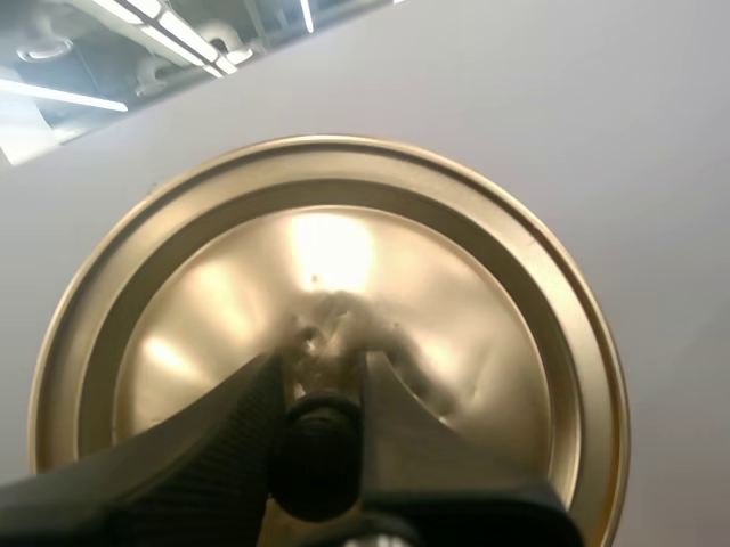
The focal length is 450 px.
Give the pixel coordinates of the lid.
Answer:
[456,298]

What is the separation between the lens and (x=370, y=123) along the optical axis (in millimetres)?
418

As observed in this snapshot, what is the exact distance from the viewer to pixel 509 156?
1.436 feet

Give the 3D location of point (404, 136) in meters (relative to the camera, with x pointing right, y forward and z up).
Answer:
(0.030, 0.423, 0.130)

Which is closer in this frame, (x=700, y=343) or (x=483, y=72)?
(x=483, y=72)

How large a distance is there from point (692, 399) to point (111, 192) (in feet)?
2.195

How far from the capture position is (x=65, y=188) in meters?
0.416

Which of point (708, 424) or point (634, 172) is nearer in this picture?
point (634, 172)

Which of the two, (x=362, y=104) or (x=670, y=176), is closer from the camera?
(x=362, y=104)

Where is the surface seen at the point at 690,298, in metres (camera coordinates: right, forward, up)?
(0.355, 0.491, -0.029)

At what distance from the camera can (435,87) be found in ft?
1.370

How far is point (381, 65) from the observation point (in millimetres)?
411

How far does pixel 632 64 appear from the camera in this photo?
1.398ft

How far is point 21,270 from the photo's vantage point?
1.362 feet

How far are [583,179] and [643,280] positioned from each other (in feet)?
0.449

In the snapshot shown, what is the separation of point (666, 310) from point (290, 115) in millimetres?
455

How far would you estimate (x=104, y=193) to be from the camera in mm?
416

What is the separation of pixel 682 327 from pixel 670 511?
0.224 meters
